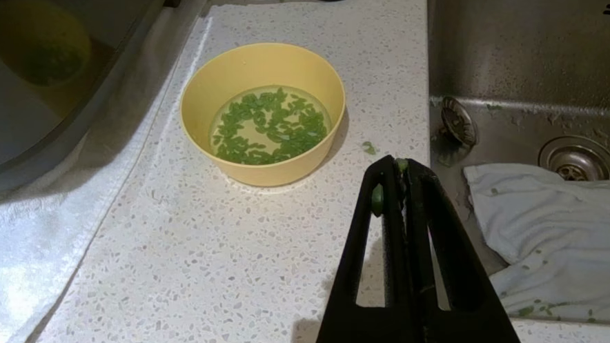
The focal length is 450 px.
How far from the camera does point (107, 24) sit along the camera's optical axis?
1.127 ft

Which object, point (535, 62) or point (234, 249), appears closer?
point (234, 249)

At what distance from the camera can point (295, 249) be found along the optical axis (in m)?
0.32

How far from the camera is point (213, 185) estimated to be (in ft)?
1.17

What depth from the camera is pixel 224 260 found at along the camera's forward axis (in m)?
0.32

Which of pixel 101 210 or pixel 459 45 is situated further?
pixel 459 45

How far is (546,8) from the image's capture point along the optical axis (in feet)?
1.51

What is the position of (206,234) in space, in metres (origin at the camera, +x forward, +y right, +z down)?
(0.328, -0.070, 0.046)

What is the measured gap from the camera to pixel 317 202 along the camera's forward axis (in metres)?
0.33

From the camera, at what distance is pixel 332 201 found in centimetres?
33.1

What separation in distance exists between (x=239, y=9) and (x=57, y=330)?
311 millimetres

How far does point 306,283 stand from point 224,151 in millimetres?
122

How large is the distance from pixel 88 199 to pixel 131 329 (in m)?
0.12

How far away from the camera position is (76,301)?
32.3cm

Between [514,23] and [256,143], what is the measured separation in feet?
1.09

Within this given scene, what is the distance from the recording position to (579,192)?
0.46 m

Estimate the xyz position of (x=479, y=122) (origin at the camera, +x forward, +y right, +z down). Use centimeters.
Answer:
(55.5, 22.6, -6.4)

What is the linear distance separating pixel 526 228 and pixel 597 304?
0.338 feet

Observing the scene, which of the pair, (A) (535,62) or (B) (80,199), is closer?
(B) (80,199)

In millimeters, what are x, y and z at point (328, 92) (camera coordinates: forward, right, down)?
(340, 18, -60)

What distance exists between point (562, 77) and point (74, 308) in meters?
0.56
